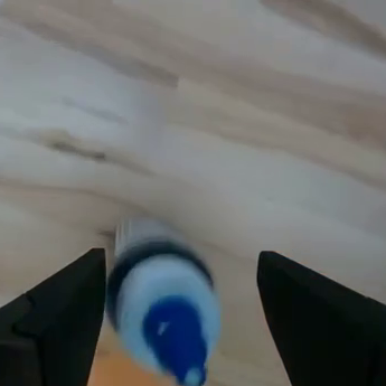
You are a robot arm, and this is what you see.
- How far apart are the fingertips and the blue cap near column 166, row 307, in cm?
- 2.2 cm
